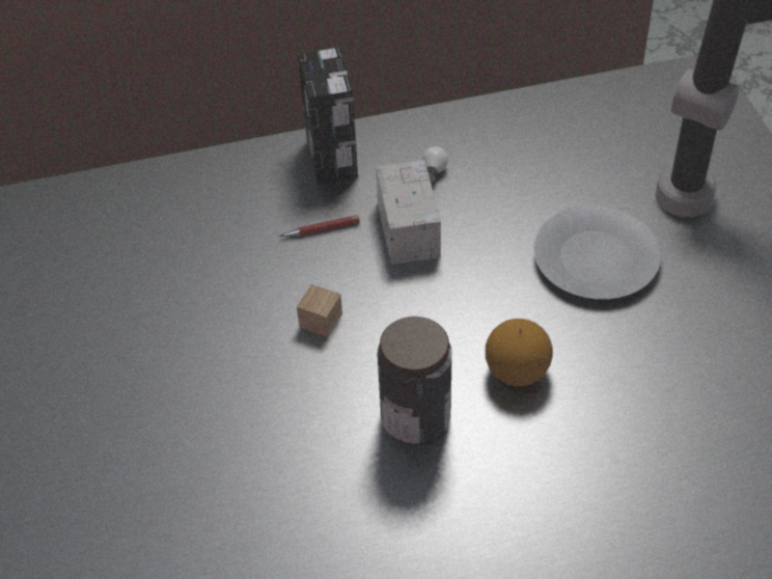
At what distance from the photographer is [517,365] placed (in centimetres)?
151.0

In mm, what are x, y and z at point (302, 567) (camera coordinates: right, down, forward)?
(-94, 312, 1411)

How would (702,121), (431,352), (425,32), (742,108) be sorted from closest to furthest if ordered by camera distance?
(431,352) → (702,121) → (742,108) → (425,32)

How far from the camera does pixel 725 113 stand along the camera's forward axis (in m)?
1.60

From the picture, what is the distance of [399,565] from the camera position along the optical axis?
1.41m

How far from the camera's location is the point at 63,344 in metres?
1.63

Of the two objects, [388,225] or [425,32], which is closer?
[388,225]

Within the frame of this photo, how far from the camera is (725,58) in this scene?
1560 millimetres

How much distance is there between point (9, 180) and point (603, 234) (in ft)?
3.42

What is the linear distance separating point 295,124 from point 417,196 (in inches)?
23.42

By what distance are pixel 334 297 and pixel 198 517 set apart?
332mm

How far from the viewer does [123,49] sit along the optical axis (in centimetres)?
200.9

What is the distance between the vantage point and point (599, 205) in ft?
5.77

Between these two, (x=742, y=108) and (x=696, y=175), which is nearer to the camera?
(x=696, y=175)

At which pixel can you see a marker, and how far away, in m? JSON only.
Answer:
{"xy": [323, 226], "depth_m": 1.733}

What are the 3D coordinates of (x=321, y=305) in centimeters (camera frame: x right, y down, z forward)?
(-8.2, 2.0, 160.2)

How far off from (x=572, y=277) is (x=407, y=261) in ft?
0.73

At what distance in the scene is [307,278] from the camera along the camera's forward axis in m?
1.69
